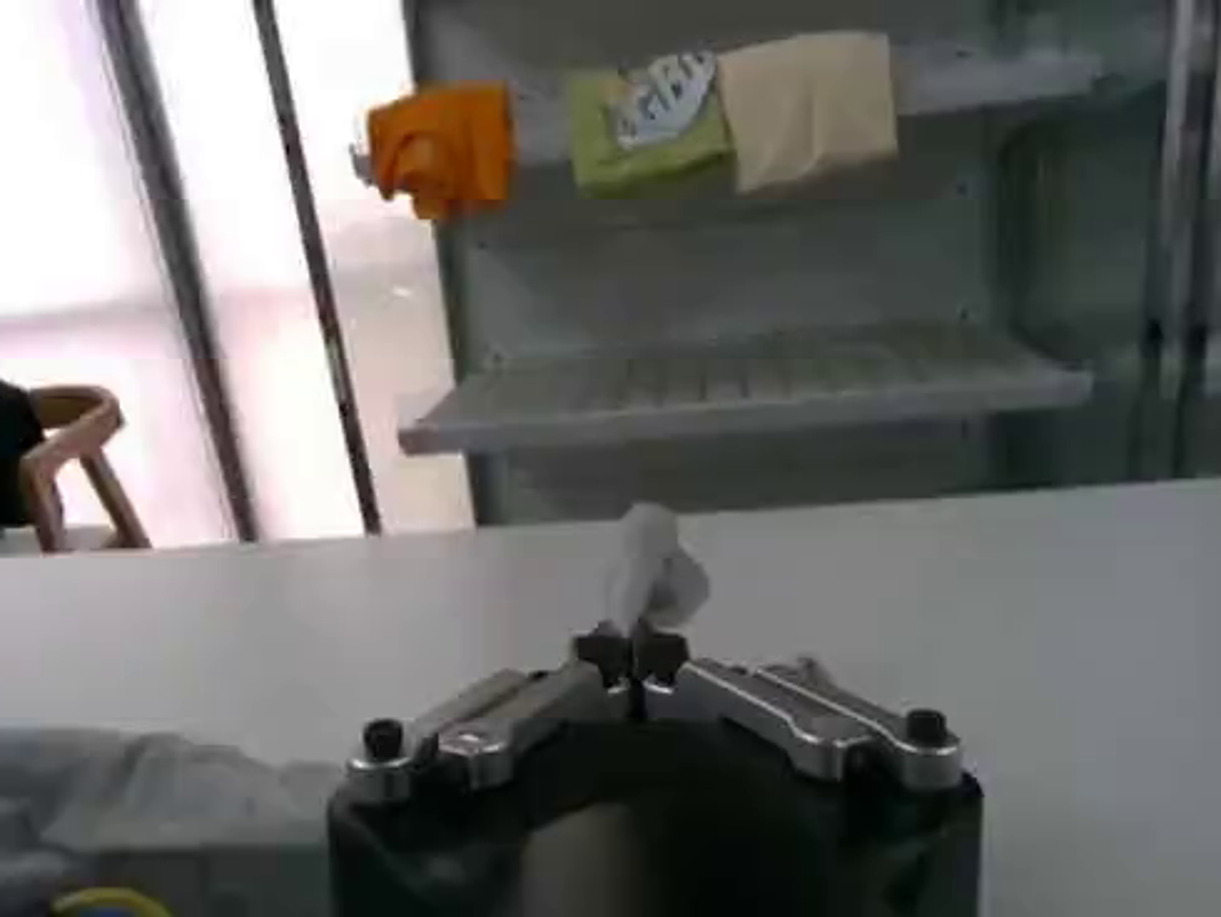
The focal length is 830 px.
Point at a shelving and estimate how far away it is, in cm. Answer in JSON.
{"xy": [883, 375], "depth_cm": 111.2}
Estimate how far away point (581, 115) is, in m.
0.995
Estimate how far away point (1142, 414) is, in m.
0.911
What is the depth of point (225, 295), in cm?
179.5
